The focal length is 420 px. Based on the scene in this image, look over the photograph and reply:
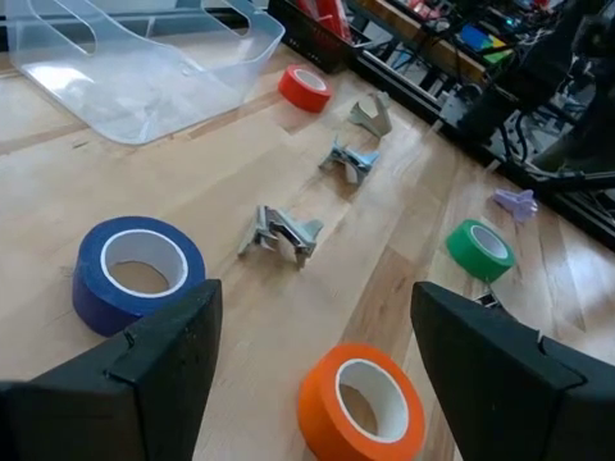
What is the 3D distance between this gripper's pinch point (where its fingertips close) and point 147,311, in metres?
0.11

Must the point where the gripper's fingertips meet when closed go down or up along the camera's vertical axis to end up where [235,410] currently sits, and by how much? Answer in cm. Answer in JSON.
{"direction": "down", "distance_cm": 6.7}

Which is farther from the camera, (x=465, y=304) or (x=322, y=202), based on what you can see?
(x=322, y=202)

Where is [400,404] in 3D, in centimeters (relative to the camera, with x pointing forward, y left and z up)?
(22.2, -4.9, -9.2)

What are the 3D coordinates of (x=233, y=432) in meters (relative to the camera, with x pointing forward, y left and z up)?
(0.189, 0.034, -0.094)

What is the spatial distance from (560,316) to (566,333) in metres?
0.02

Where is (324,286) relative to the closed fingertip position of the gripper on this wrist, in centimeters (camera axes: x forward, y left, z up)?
(18.3, -0.9, -1.9)

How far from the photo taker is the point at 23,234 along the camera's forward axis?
0.672 feet

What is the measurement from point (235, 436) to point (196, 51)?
1.383 ft

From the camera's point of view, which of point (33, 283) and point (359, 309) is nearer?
point (33, 283)

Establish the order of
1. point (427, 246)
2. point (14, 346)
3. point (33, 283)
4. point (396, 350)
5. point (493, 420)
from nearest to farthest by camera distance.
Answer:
point (493, 420)
point (14, 346)
point (33, 283)
point (396, 350)
point (427, 246)

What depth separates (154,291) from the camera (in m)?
0.22

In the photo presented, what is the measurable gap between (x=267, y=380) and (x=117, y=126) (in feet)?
0.67

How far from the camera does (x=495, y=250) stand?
41.3 centimetres

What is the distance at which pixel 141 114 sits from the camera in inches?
11.02

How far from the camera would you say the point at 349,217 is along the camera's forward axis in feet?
1.23

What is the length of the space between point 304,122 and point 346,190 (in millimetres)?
114

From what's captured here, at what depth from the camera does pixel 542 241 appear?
56.5 centimetres

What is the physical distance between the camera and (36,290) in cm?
18.8

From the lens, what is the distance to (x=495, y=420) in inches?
2.94

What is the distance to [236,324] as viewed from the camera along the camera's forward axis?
0.766ft

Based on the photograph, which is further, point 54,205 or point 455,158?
point 455,158

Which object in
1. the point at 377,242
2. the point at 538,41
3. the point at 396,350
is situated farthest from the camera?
the point at 538,41

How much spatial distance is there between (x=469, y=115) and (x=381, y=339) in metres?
0.52

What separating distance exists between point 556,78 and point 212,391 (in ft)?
2.08

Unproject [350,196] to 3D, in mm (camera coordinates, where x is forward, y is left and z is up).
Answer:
(404, -40, 33)

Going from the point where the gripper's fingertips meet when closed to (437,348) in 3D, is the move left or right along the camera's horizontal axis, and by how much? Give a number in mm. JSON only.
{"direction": "right", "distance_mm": 26}
